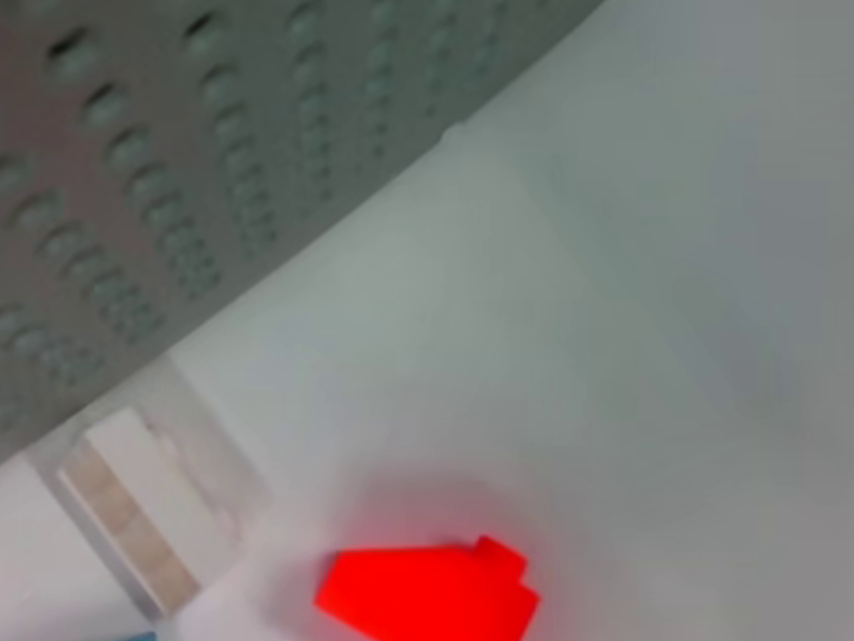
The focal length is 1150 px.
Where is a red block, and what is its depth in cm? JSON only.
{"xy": [453, 608], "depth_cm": 17.9}
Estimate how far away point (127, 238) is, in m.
0.12
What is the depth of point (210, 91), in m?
0.11
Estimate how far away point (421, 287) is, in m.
0.20
